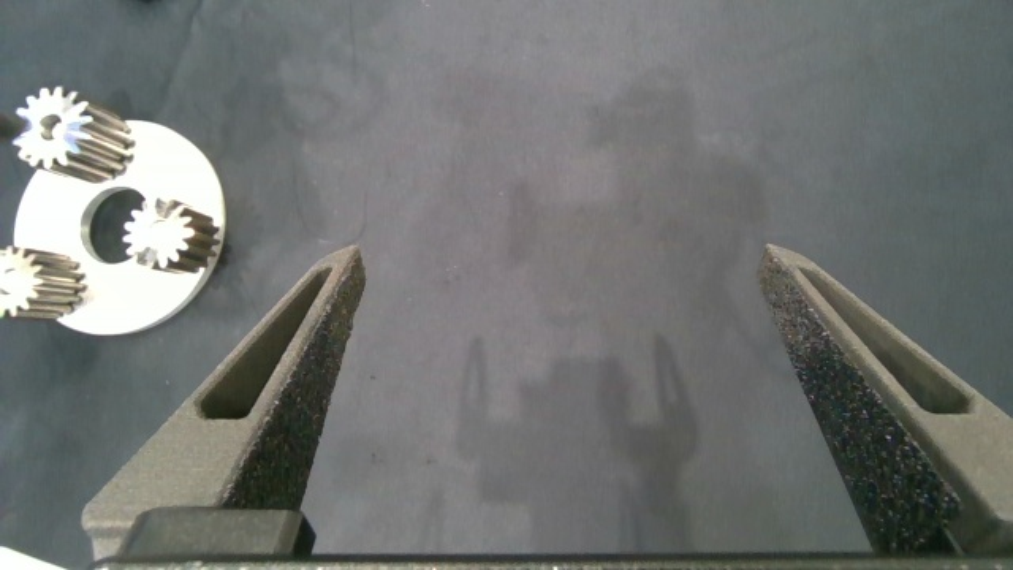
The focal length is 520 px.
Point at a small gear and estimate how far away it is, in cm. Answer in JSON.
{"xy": [75, 141], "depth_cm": 29.5}
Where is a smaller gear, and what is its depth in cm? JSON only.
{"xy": [170, 238], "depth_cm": 28.9}
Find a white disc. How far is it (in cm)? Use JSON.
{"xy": [135, 295], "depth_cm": 31.5}
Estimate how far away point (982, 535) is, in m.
0.064
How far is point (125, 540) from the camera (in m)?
0.062
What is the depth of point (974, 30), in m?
0.294
